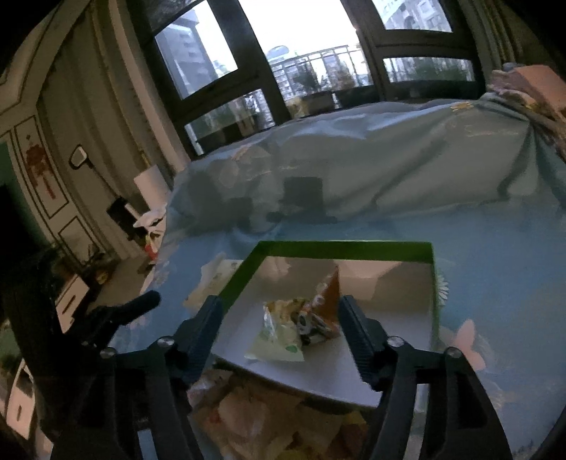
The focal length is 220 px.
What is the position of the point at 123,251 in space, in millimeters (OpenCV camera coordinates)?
(-1615, 96, 1821)

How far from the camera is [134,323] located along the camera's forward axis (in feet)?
1.309

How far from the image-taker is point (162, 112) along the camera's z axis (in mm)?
1027

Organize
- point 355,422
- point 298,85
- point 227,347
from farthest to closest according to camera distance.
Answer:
point 298,85 → point 227,347 → point 355,422

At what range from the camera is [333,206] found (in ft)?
1.566

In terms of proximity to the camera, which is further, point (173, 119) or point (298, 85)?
point (173, 119)

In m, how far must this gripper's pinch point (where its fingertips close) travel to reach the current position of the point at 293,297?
0.188

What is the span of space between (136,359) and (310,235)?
1.311ft

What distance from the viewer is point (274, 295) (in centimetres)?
32.8

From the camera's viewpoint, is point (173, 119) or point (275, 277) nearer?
point (275, 277)

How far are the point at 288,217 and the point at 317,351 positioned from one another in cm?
33.9

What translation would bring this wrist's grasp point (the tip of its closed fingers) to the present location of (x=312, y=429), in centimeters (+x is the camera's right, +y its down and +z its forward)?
(2.8, 13.5, 1.4)

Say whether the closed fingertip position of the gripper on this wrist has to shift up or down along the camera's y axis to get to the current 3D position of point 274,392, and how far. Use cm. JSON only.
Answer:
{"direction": "down", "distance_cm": 11.0}

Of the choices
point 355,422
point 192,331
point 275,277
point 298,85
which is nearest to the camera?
point 192,331

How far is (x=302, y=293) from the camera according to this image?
1.010ft

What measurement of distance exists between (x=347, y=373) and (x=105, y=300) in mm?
2068

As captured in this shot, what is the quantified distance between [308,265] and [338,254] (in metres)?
0.051

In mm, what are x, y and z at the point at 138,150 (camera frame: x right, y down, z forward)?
(-864, -555, 1033)

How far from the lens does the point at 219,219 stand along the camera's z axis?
630mm

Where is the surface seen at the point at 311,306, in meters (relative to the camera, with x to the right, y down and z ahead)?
(0.033, 0.069, 0.226)

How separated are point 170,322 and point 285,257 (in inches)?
10.25

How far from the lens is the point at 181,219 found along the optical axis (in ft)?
2.260

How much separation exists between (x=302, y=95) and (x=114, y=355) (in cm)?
124.8

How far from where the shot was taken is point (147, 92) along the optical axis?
0.896 metres

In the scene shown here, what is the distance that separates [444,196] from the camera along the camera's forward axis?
0.352 meters

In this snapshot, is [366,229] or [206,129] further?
[206,129]

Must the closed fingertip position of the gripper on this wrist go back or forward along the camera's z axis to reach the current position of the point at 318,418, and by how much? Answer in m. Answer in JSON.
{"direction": "forward", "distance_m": 0.023}
